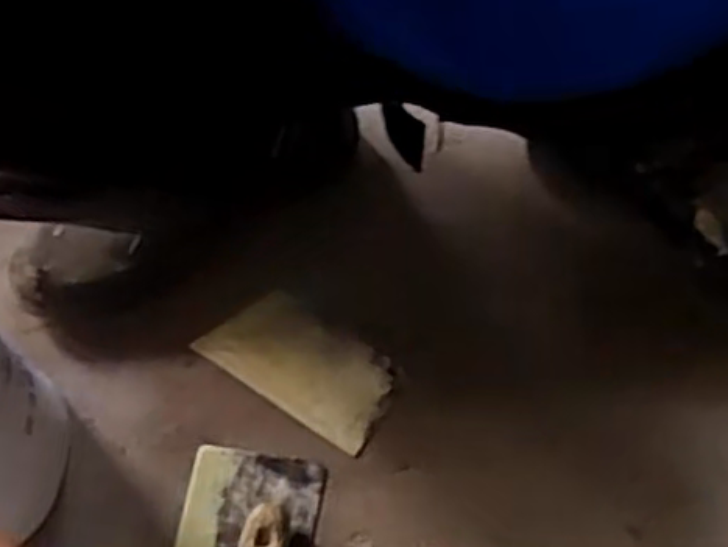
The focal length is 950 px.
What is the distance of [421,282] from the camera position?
2.405 ft

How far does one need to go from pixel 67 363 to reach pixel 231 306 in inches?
4.95

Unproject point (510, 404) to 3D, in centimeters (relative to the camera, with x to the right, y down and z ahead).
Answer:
(10.5, 9.3, 67.5)

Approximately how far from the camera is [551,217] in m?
0.75

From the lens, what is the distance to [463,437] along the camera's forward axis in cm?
66.4

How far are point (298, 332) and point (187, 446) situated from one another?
0.374 feet

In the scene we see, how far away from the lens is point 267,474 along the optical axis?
658 mm

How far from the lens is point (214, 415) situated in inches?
26.80

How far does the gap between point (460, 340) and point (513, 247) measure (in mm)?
90

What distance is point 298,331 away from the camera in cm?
70.8

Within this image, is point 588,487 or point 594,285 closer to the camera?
point 588,487

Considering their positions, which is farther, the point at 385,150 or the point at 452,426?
the point at 385,150

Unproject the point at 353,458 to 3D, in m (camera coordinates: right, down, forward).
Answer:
(-0.008, 0.130, 0.664)

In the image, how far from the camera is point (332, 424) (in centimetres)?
67.6

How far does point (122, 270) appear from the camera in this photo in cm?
69.5

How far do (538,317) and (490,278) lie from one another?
0.162ft

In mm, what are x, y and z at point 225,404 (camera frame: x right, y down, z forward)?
(-99, 94, 685)

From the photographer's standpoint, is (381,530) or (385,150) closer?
(381,530)

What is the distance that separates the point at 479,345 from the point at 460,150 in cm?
17.2

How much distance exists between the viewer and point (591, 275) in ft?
2.37

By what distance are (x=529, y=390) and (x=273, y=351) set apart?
0.617 ft
